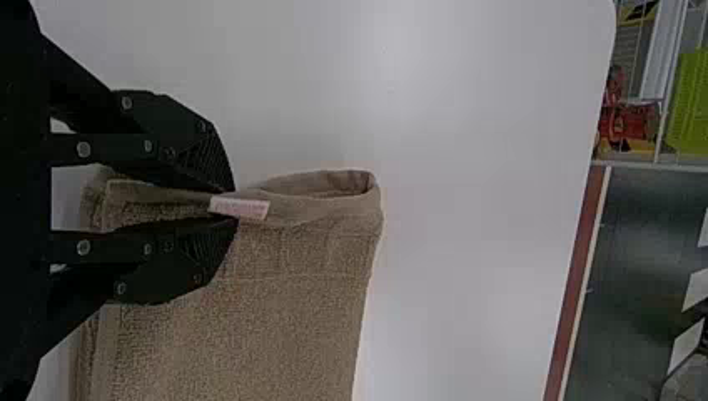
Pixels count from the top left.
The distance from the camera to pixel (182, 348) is 7.7 in.
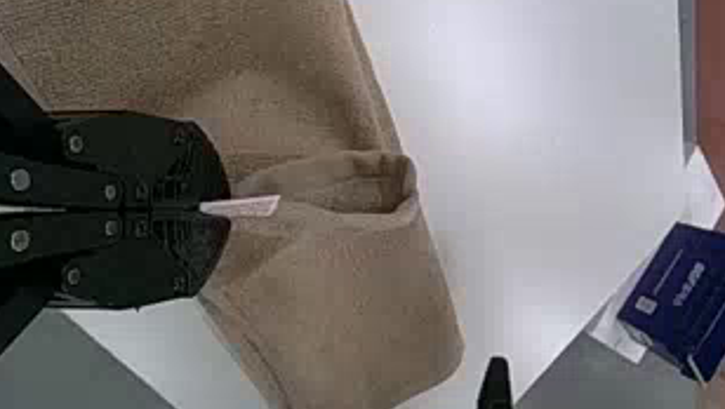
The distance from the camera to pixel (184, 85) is 11.4 in.
